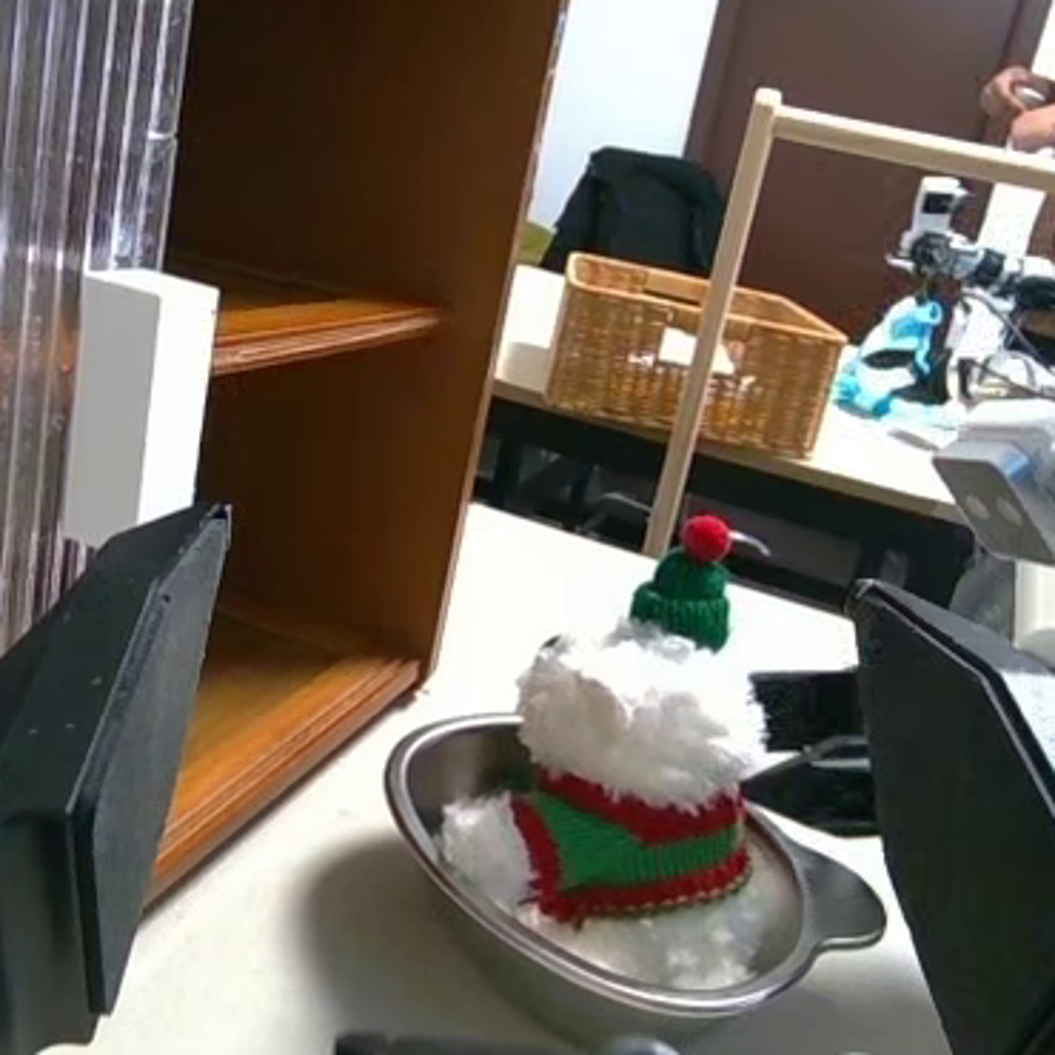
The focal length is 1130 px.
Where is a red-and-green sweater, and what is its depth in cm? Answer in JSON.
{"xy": [608, 856], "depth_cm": 33.3}
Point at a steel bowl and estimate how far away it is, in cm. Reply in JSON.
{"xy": [469, 757], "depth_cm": 39.4}
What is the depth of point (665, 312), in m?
1.082
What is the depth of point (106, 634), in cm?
8.1
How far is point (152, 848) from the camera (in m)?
0.087
